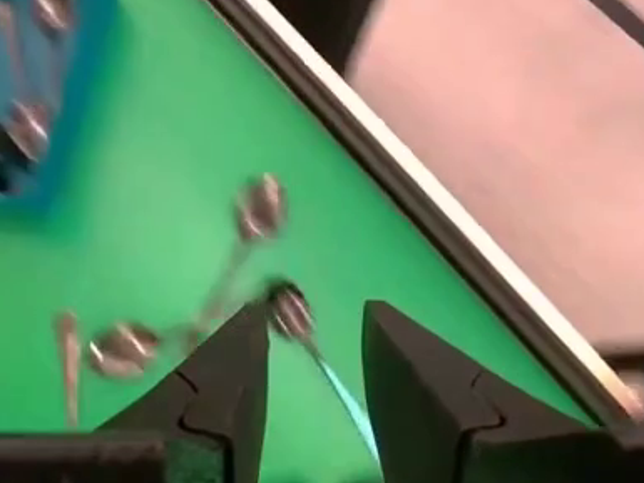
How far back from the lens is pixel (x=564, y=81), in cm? 152.7 cm from the camera.
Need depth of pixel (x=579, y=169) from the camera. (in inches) Close to 57.7 in.
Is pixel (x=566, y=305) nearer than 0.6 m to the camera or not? No.
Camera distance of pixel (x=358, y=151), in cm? 49.4 cm.
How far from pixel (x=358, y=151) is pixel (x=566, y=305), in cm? Straight line: 105.6 cm.
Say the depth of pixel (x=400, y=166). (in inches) It's 19.0 in away.
